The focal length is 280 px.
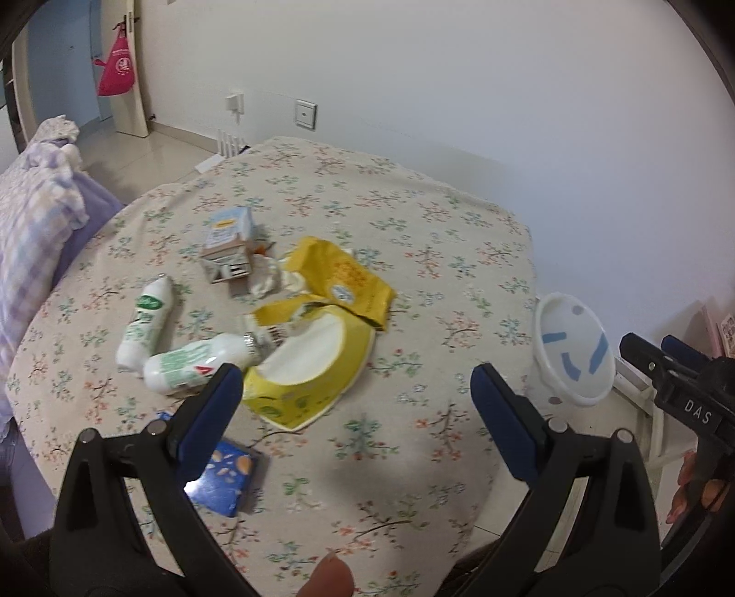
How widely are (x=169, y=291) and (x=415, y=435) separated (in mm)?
286

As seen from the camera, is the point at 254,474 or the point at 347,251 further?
the point at 347,251

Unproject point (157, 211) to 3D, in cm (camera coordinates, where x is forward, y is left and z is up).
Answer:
(34.6, 30.6, 12.0)

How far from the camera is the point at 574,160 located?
417 mm

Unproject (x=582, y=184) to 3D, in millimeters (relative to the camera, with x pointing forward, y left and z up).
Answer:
(434, -492, 227)

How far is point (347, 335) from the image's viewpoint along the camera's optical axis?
0.204 meters

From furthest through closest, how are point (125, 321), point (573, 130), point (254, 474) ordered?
point (573, 130), point (125, 321), point (254, 474)

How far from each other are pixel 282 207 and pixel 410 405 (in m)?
0.318

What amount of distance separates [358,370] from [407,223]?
0.244 m

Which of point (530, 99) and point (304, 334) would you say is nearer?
point (304, 334)

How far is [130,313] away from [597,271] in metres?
0.906

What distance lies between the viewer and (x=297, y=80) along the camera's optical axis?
0.684m

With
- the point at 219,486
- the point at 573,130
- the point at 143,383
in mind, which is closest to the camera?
the point at 219,486

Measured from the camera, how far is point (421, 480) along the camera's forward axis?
0.194m

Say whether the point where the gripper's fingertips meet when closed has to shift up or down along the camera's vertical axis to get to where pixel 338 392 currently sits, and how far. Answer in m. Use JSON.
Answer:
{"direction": "down", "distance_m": 0.054}

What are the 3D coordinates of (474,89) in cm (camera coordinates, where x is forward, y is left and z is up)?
(46.0, -25.7, 43.2)

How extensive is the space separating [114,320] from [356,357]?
11.37 inches

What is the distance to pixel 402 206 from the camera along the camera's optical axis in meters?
0.424

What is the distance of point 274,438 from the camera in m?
0.207

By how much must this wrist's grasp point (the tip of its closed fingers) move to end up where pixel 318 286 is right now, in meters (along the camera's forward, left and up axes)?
(0.112, 0.032, 0.037)

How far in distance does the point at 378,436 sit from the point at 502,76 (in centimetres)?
66.2

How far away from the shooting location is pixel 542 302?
13.65 inches

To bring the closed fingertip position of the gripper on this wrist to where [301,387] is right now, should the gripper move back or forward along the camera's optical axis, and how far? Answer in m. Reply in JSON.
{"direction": "forward", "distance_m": 0.049}

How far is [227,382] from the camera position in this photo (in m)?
0.093

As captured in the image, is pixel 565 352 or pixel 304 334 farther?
pixel 565 352

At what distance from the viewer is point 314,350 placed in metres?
0.191

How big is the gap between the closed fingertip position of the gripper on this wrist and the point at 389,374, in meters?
0.135
